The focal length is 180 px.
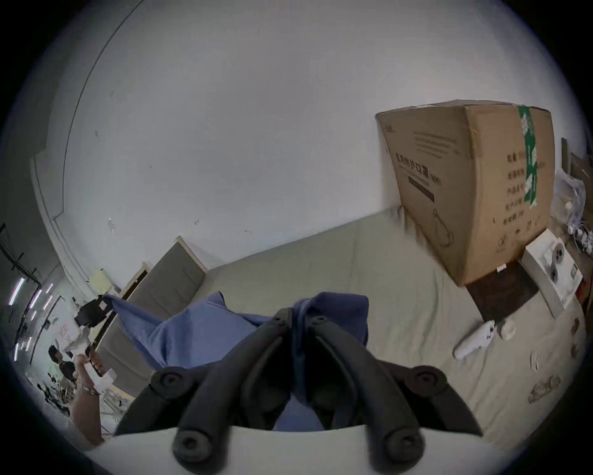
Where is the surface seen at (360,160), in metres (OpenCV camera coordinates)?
(0.317, -0.386, 0.781)

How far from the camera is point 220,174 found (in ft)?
2.98

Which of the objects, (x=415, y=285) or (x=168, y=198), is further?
(x=168, y=198)

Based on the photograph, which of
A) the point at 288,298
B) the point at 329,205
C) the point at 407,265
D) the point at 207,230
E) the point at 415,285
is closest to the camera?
the point at 415,285

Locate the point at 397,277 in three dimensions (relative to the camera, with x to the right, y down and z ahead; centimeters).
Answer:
(35.1, 13.6, 53.4)

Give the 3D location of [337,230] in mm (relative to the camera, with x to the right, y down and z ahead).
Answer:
(225, -38, 949)

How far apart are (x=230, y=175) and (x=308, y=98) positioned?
0.58 m

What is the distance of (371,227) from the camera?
828 millimetres

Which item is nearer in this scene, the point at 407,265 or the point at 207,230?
the point at 407,265

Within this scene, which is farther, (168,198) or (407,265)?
(168,198)

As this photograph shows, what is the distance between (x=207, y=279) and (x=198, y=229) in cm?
38.7

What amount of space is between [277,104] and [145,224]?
1.48m

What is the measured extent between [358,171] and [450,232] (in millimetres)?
549

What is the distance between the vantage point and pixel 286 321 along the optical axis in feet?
0.30

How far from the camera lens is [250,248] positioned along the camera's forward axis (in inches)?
46.35

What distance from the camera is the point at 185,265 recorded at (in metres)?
1.17

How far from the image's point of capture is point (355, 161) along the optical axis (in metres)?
0.79

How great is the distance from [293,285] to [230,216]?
24.14 inches

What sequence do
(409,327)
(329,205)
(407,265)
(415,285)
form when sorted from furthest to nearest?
(329,205) > (407,265) > (415,285) > (409,327)

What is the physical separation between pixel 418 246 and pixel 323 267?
1.357ft

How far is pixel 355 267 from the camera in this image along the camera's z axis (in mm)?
667

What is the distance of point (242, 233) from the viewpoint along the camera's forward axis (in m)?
1.11

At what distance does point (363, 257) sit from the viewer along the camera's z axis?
69.4 centimetres
